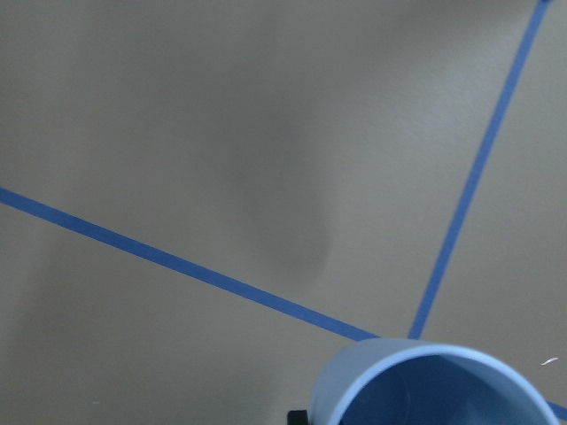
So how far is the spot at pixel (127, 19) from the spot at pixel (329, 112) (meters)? 0.163 m
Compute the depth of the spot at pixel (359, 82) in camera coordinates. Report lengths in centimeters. 32.1 cm
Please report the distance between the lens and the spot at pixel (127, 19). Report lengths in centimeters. 30.0 cm
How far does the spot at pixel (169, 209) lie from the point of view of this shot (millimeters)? 303 mm
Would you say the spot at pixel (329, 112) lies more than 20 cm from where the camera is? Yes
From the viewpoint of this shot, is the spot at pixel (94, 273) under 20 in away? Yes
